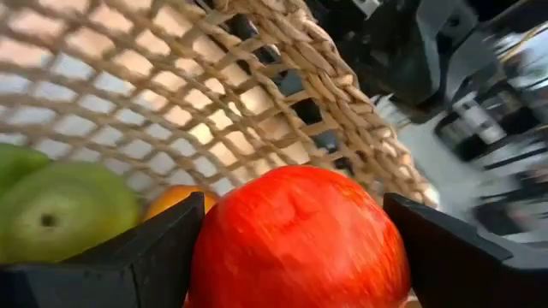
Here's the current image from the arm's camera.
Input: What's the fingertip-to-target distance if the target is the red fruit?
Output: 34 millimetres.
